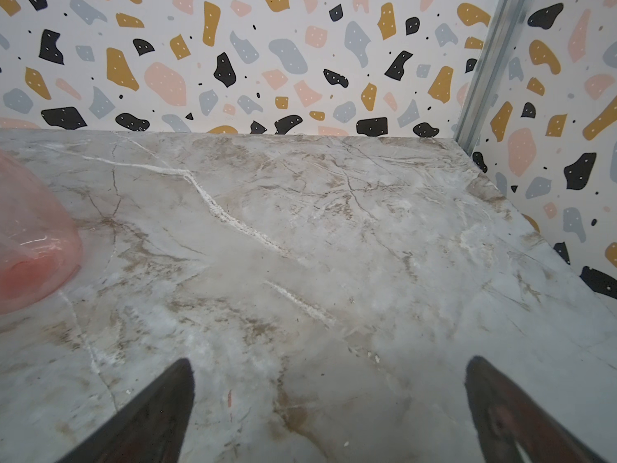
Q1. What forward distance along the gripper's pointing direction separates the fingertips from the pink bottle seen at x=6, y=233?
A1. Approx. 3.7 inches.

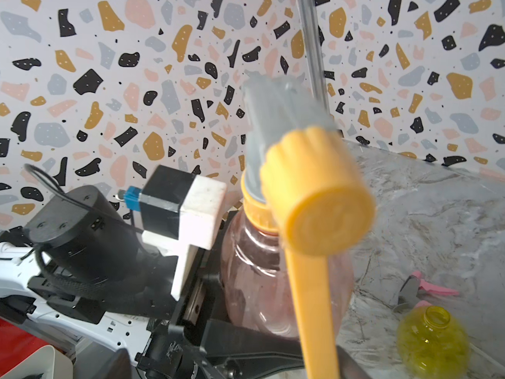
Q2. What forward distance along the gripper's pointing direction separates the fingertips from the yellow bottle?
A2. Approx. 6.9 inches.

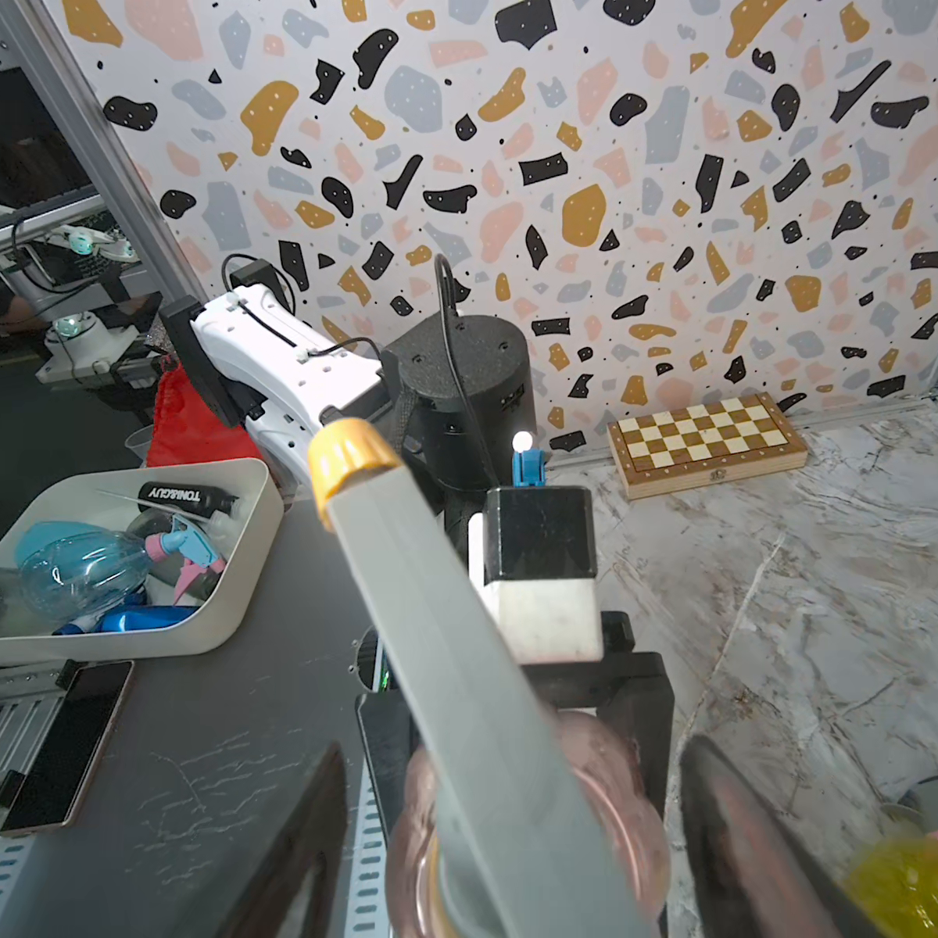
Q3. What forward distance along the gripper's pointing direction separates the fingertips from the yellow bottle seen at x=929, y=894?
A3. Approx. 4.8 inches.

